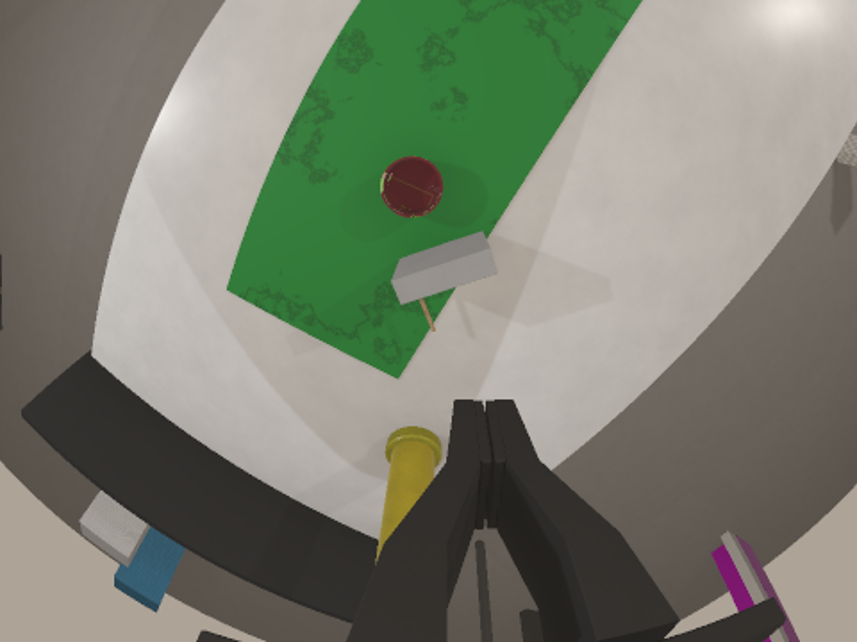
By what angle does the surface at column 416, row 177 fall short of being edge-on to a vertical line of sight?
approx. 90 degrees
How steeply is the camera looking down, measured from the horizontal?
approx. 65 degrees
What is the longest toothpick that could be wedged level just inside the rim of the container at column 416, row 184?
approx. 6 centimeters
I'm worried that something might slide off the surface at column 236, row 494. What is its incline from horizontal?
approx. 90 degrees
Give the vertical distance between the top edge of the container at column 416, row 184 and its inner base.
approx. 3 centimeters
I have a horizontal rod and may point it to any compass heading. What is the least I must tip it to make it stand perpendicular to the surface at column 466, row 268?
approx. 89 degrees
